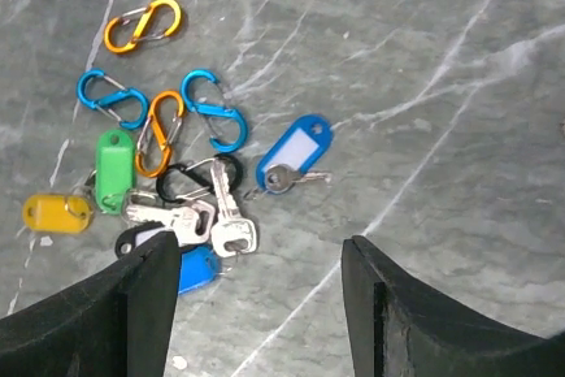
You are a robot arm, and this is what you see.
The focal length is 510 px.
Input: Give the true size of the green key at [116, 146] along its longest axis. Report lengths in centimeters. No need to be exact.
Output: 5 centimeters
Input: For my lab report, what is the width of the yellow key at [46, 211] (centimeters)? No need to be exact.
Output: 2 centimeters
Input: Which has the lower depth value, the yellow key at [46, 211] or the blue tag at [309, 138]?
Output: The blue tag
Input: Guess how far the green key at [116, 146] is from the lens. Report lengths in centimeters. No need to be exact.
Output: 30 centimeters
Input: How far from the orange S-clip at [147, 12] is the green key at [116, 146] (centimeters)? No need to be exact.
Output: 8 centimeters
